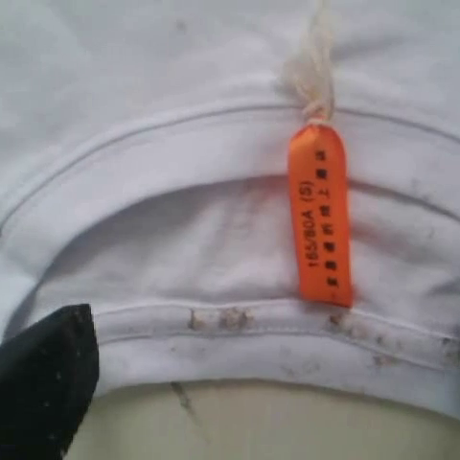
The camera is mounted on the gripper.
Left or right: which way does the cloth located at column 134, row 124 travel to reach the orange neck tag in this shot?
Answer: Right.
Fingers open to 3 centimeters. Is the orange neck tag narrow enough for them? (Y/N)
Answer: Y.
